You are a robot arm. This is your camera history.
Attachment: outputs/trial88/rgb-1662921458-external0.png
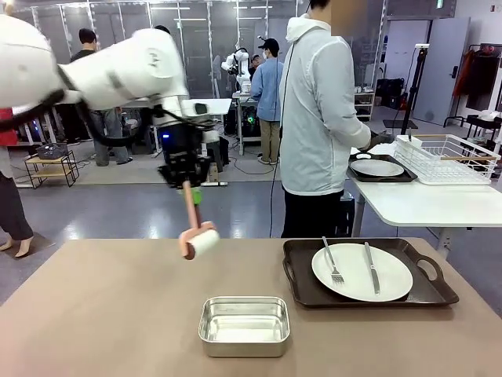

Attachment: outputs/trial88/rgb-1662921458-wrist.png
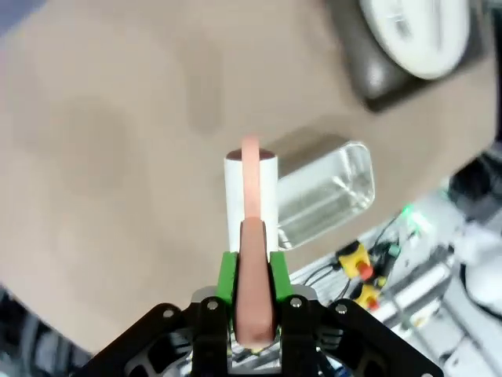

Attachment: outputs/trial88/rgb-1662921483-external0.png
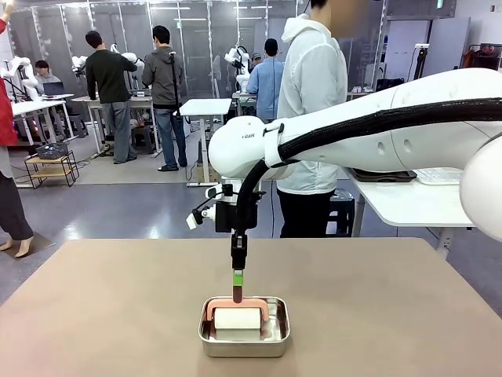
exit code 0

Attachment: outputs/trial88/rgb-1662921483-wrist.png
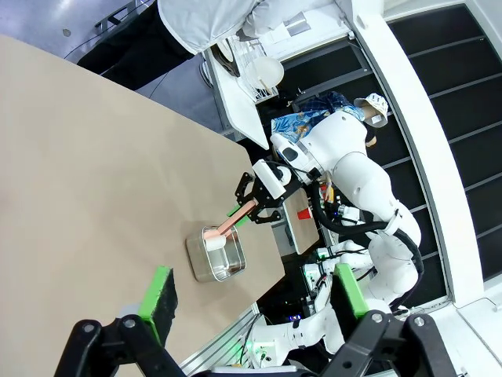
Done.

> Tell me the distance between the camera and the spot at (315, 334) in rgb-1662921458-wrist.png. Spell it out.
eleven centimetres
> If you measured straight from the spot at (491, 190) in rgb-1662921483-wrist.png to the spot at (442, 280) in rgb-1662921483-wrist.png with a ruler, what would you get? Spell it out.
one hundred sixty-one centimetres
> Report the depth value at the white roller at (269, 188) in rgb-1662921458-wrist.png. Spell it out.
twenty-two centimetres
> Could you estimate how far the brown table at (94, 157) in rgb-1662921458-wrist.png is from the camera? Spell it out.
thirty-four centimetres
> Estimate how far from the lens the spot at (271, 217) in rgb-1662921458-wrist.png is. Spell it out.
twenty-three centimetres
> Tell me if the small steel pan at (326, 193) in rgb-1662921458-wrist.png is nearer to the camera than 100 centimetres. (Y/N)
Y
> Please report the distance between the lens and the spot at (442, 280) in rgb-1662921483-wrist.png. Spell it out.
three hundred sixty-three centimetres
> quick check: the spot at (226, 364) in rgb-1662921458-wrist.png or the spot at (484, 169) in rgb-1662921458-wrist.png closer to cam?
the spot at (226, 364) in rgb-1662921458-wrist.png
